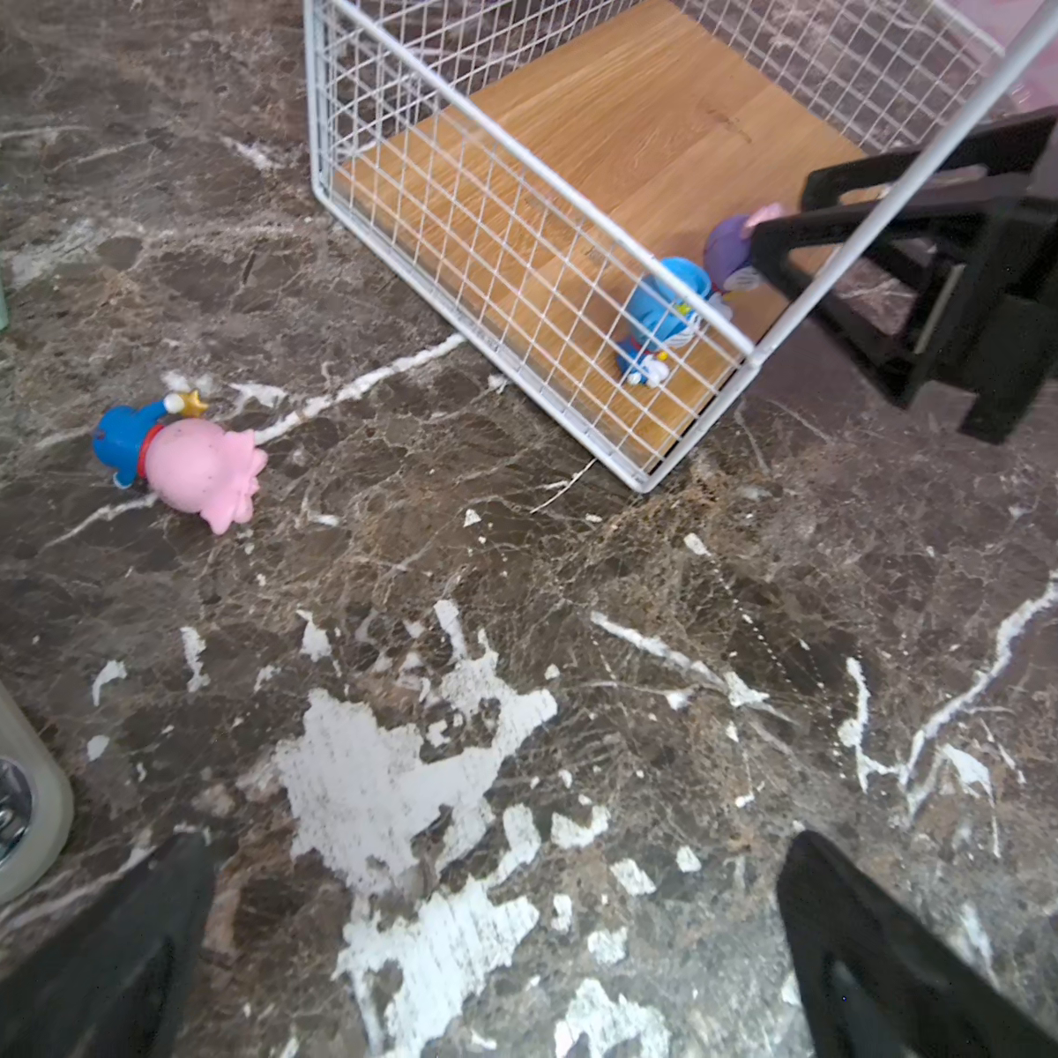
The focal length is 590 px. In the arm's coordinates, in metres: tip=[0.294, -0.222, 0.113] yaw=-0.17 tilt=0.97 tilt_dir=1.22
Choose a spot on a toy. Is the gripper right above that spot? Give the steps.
Toy: at (203, 465)
Spot straight below the gripper: (409, 856)
Offset right in the picture: about -0.076 m
Offset up in the picture: about 0.104 m
Picture right, in the arm's axes = (cos(yaw), sin(yaw)) = (cos(-0.17), sin(-0.17)) = (0.986, -0.169)
Picture up, in the arm's axes = (-sin(yaw), cos(yaw)) = (0.169, 0.986)
Move = offset right * picture right + offset up * picture up = -0.076 * (0.986, -0.169) + 0.104 * (0.169, 0.986) = (-0.057, 0.115) m
New position = tip + move = (0.294, -0.222) + (-0.057, 0.115) = (0.237, -0.107) m
Distance to move = sqrt((-0.057)^2 + 0.115^2) = 0.128 m
Lined up (within 0.02 m)? 0.128 >= 0.02, so no
